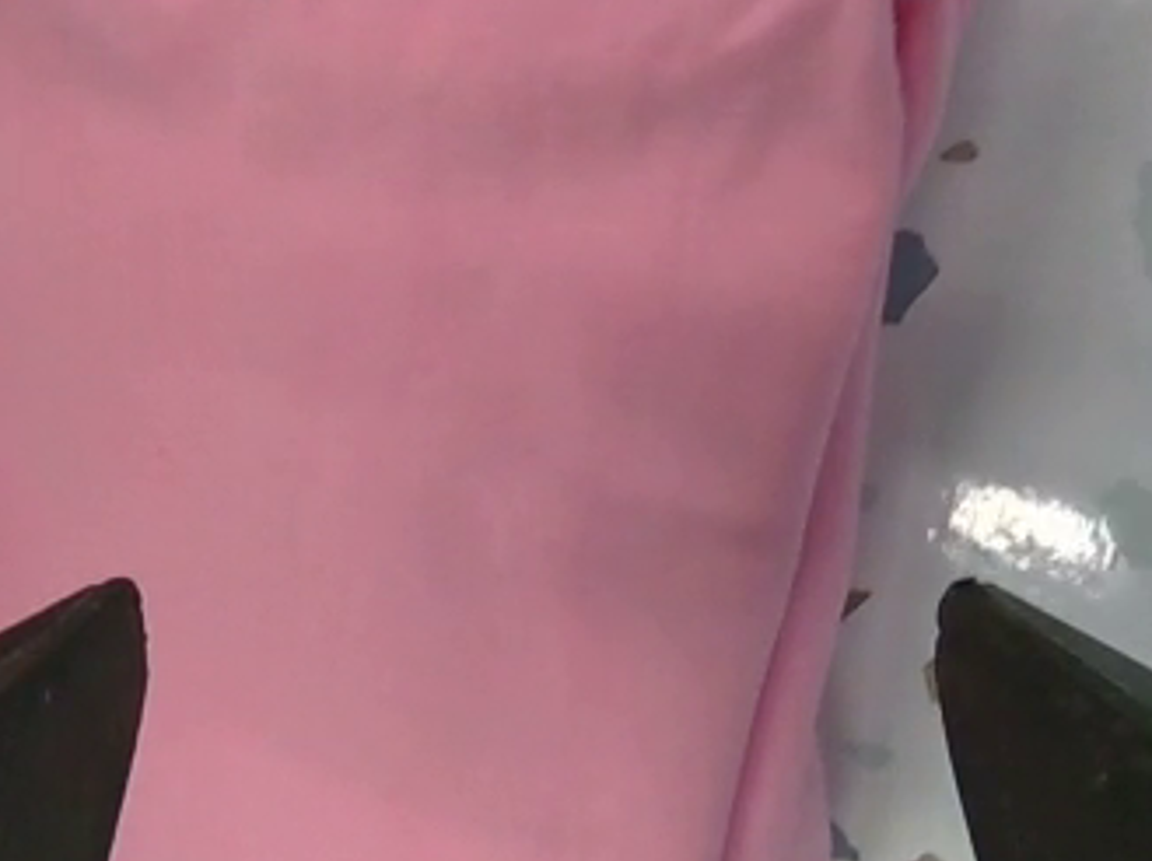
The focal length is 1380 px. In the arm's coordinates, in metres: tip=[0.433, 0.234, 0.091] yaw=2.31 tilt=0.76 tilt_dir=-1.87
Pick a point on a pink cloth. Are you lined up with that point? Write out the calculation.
Pink cloth: at (278, 106)
Spot straight below the gripper: (689, 508)
Error right in the picture: about -0.063 m
Error up in the picture: about 0.054 m
Picture right, in the arm's axes = (cos(yaw), sin(yaw)) = (cos(2.31), sin(2.31)) = (-0.674, 0.739)
Picture up, in the arm's axes = (-sin(yaw), cos(yaw)) = (-0.739, -0.674)
Move = error right * picture right + error up * picture up = -0.063 * (-0.674, 0.739) + 0.054 * (-0.739, -0.674) = (0.003, -0.083) m
Target = tip + move = (0.433, 0.234) + (0.003, -0.083) = (0.436, 0.151) m
Length of the move = sqrt(0.003^2 + (-0.083)^2) = 0.083 m
Lined up (within 0.02 m)? 0.083 >= 0.02, so no
